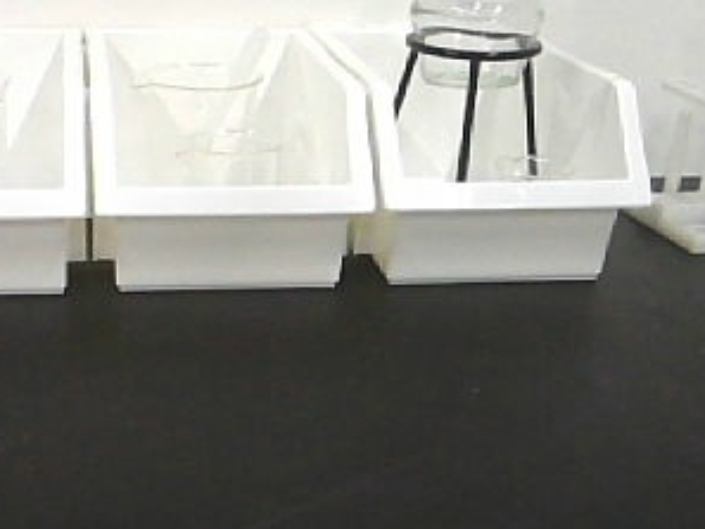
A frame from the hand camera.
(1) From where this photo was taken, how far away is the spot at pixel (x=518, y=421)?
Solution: 0.55 meters
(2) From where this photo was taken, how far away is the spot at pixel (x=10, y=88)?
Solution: 0.77 meters
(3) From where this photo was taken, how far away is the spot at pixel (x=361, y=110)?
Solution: 0.67 meters
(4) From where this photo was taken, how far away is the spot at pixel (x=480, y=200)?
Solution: 0.67 meters
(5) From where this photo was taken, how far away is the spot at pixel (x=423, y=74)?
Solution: 0.73 meters
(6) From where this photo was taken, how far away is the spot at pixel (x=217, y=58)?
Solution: 0.81 meters
